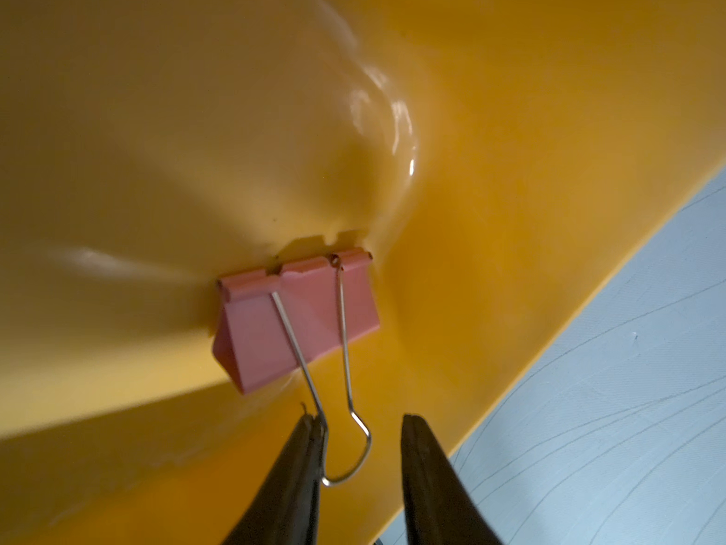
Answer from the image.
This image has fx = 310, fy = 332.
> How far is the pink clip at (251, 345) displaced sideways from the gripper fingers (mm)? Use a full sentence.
Compared with the fingertips, the pink clip at (251, 345) sits off to the side by 30 millimeters to the left.
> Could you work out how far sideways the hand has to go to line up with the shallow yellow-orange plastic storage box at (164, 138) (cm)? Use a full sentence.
To line the gripper up with the shallow yellow-orange plastic storage box at (164, 138), it needs to move 3.4 centimeters to the left.
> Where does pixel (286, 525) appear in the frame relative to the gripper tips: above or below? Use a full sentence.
In the frame, pixel (286, 525) is below the gripper tips.
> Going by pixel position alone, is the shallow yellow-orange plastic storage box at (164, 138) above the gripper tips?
Yes.
